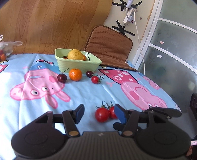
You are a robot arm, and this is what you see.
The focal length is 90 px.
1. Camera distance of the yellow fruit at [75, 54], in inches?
12.9 in
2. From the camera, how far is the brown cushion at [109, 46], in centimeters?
59.8 cm
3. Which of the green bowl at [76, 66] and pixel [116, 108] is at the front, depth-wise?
Pixel [116, 108]
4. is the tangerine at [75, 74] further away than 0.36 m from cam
No
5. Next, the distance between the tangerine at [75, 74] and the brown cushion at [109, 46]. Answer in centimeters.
43.4 cm
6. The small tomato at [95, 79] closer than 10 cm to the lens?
No
